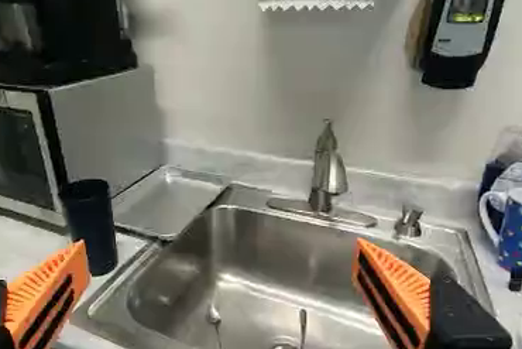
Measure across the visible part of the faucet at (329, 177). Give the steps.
Physical span ≈ 17.0 cm
Edge pixels: (325, 212), (335, 136)
Span in pixels = √((335 - 325)² + (212 - 136)²) = 77 px
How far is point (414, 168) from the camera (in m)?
0.75
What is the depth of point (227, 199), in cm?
83.7
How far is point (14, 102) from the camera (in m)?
0.60
